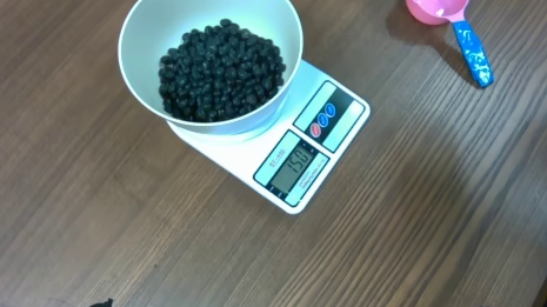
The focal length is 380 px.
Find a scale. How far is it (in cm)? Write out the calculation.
Pixel: (282, 157)
Edges: (232, 173), (308, 64)
Size in the image = sqrt((308 - 232)^2 + (173 - 64)^2) = 133 px
Real size ≈ 15.0 cm
Distance from the camera = focal length * real size / size in the image = 380 * 15.0 / 133 = 42.9 cm
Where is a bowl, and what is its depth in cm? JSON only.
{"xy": [186, 4], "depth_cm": 38.8}
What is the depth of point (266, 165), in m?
0.401
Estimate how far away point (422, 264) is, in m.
0.402
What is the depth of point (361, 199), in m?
0.417
